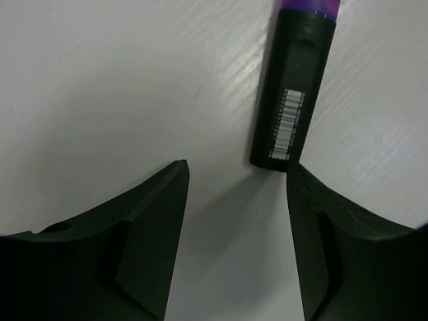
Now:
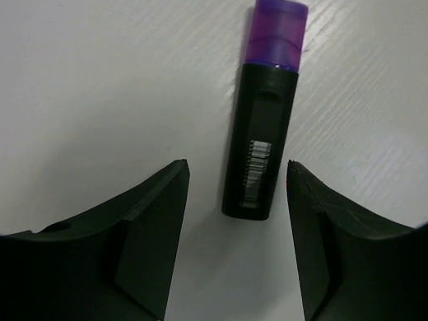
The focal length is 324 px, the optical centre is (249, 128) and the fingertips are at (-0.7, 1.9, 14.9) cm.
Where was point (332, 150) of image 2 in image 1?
[360, 108]
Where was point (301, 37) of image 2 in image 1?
out of view
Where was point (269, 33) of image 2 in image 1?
out of view
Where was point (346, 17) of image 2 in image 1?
out of view
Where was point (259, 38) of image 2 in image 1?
out of view
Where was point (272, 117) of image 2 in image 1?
[307, 65]
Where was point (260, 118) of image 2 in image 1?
[295, 66]
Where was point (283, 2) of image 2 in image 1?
out of view
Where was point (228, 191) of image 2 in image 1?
[258, 140]
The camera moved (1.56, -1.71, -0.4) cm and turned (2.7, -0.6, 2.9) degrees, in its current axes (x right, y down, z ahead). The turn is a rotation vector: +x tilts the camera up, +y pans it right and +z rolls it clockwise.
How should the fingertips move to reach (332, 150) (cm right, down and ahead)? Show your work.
Same point in image 1: (360, 108)
Lens distortion: small
Without the rotation = (360, 108) rotated by (-2.7, 0.6, -2.9) degrees = (363, 118)
Parallax in y = 118 − 150 = -32 px
Pixels from centre = 118 − 128 = -10 px
Depth = (focal length × move down − pixels from centre × move ahead) ÷ parallax = (324 × (-1.71) − (-10) × (-0.4)) ÷ (-32) = (-554.04 − 4) ÷ (-32) = -558.04 ÷ (-32) = 17.4 cm
Right of the camera = (x − centre x) × depth ÷ focal length = (332 − 249) × 17.4 ÷ 324 = 4.5 cm
Down from the camera = (y − centre y) × depth ÷ focal length = (150 − 128) × 17.4 ÷ 324 = 1.2 cm
From the fingertips = (right, down, depth) − fingertips = (4.5, 1.2, 17.4) − (-0.7, 1.9, 14.9) = (5.2, -0.7, 2.5) cm
Is that point where the fingertips would close? no
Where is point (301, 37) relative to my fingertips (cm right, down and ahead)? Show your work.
Same point in image 1: out of view, so can't triangulate
Estimated depth ≈ 15.0 cm
Right of the camera = (x − centre x) × depth ÷ focal length = (301 − 249) × 15.0 ÷ 324 = 2.4 cm
Down from the camera = (y − centre y) × depth ÷ focal length = (37 − 128) × 15.0 ÷ 324 = -4.2 cm
From the fingertips = (right, down, depth) − fingertips = (2.4, -4.2, 15.0) − (-0.7, 1.9, 14.9) = (3.1, -6.1, 0.1) cm
Is that point where the fingertips would close? no
